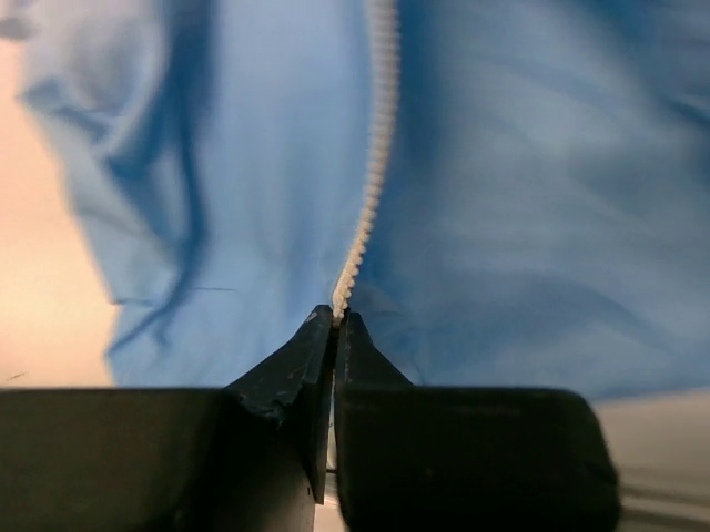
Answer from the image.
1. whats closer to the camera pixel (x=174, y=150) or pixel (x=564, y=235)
In the comparison between pixel (x=174, y=150) and pixel (x=564, y=235), the closer to the camera is pixel (x=564, y=235).
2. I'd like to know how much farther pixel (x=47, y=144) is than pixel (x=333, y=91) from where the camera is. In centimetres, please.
The depth gap between pixel (x=333, y=91) and the farther pixel (x=47, y=144) is 6.5 cm.
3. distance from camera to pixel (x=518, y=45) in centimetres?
In this image, the depth of pixel (x=518, y=45) is roughly 19.7 cm.
